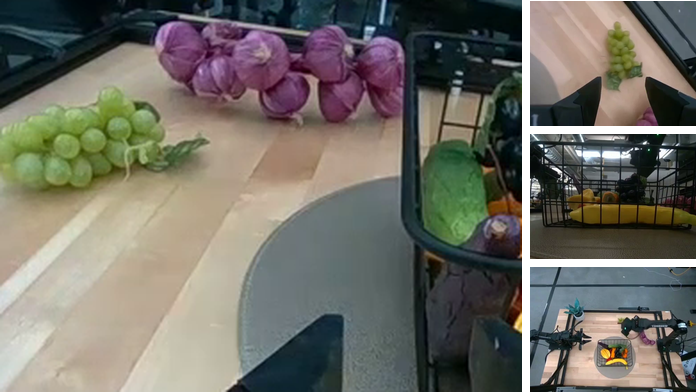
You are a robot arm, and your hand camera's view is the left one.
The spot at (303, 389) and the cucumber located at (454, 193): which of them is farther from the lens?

The cucumber located at (454, 193).

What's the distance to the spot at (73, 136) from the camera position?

Around 42.8 cm.

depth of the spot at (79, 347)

Around 31.4 cm.

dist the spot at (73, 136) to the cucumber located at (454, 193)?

Around 26.5 cm.

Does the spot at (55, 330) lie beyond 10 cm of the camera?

Yep.

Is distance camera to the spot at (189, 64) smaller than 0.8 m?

Yep.

